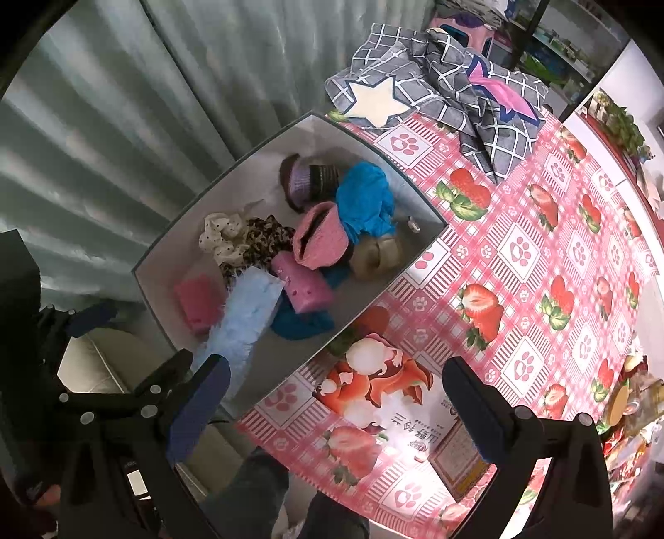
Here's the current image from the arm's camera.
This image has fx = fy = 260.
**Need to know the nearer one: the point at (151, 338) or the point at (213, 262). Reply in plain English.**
The point at (213, 262), I think.

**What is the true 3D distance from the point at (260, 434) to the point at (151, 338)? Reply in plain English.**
That's roughly 89.2 centimeters.

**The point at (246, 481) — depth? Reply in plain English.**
36.3 centimeters.

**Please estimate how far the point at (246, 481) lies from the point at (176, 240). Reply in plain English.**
That's roughly 44.6 centimeters.

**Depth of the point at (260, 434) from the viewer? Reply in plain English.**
Roughly 26.5 centimeters.

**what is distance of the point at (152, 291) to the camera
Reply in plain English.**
24.0 centimeters.

